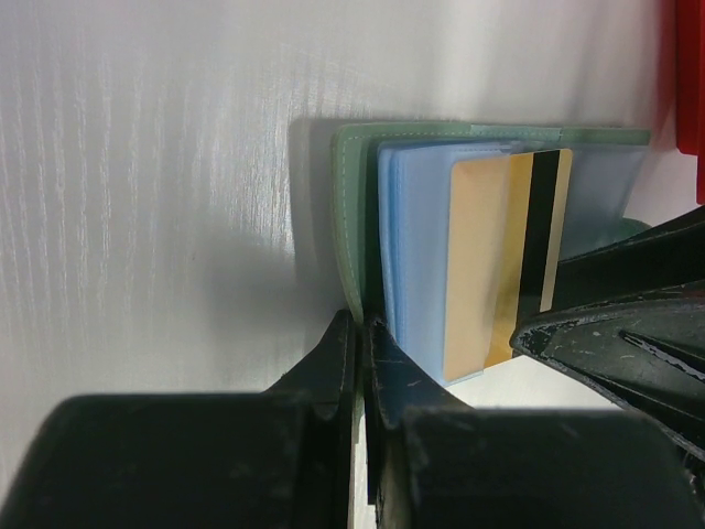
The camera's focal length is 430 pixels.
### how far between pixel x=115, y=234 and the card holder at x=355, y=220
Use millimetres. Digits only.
65

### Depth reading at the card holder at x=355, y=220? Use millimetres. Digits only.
131

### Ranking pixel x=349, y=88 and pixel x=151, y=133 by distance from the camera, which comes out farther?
pixel x=349, y=88

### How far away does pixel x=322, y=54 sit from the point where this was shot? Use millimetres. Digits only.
116

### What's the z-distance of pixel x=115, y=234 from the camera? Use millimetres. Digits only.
107

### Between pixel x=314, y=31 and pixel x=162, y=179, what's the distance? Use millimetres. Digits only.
55

